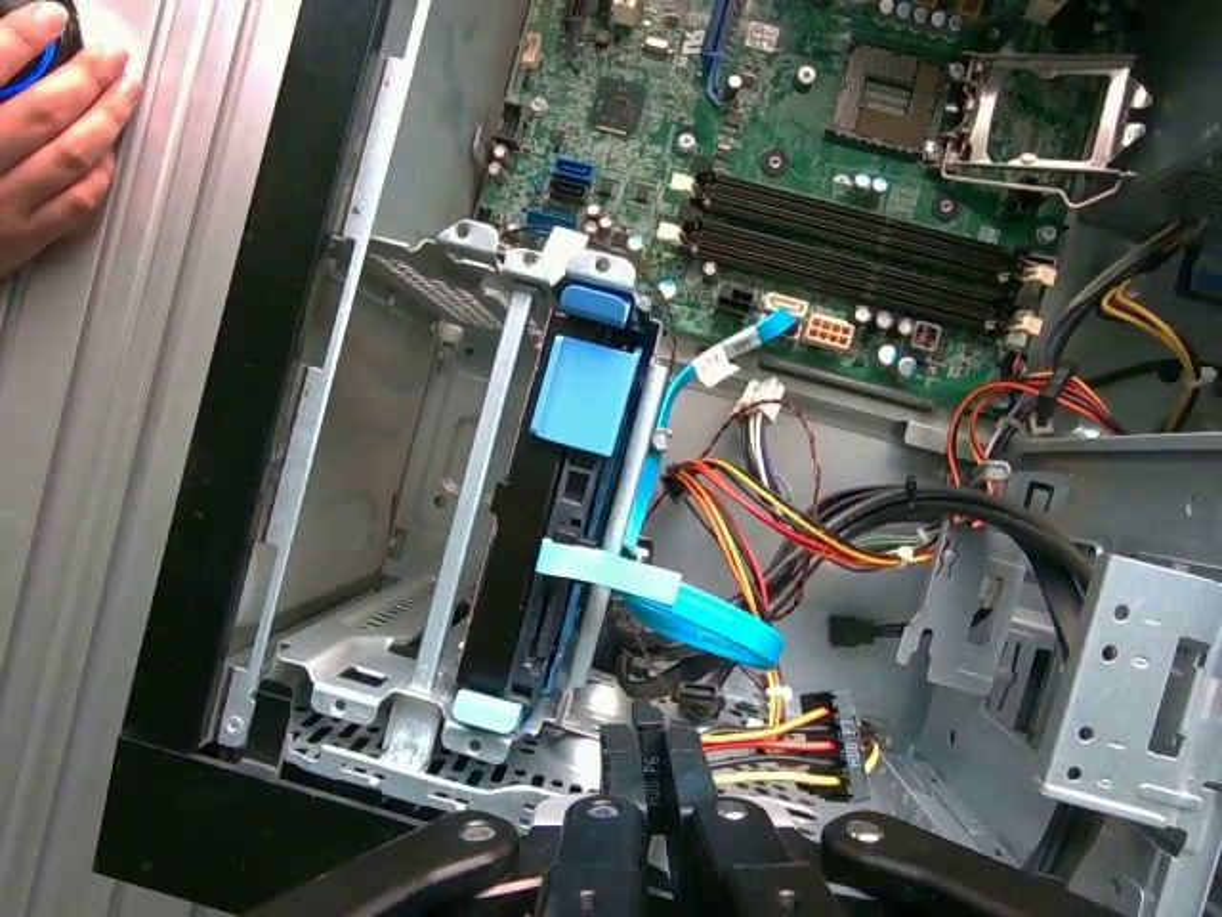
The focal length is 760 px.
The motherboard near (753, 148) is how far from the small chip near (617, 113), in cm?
6.0
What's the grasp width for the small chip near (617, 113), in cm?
2.1
